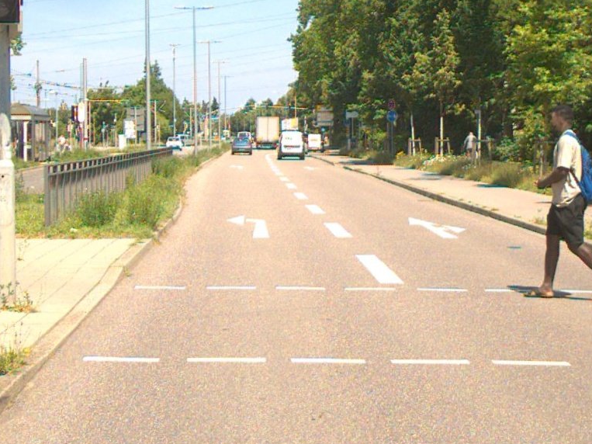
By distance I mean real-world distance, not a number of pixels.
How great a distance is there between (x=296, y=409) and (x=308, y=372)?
1.02 m

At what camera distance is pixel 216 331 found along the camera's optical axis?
993cm

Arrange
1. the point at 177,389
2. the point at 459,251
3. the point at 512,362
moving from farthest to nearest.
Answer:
the point at 459,251 > the point at 512,362 > the point at 177,389

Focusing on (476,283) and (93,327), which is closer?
(93,327)

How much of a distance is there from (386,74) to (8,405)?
220 ft

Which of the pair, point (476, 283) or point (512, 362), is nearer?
point (512, 362)

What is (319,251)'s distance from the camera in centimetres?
1675

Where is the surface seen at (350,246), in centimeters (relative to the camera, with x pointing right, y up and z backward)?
(76, -32, -1745)

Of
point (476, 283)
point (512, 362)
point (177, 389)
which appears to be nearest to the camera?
point (177, 389)

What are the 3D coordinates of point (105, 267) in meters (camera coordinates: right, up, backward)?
(-2.03, -0.46, -13.42)

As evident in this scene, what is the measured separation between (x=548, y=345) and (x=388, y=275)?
449 centimetres

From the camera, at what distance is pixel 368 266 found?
14583 millimetres

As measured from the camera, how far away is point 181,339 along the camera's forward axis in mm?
9456

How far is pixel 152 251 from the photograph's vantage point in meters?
16.4

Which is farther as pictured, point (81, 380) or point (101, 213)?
point (101, 213)

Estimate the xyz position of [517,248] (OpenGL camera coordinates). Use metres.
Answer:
(3.03, -0.34, -17.28)

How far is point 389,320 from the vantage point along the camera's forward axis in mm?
10524

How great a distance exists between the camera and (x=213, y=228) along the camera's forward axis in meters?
20.6

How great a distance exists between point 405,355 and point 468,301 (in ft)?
9.83

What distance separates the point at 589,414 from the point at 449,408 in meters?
0.77

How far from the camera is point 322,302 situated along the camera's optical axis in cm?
1152

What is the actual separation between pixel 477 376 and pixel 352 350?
115cm

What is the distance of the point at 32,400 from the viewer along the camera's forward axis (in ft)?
23.8
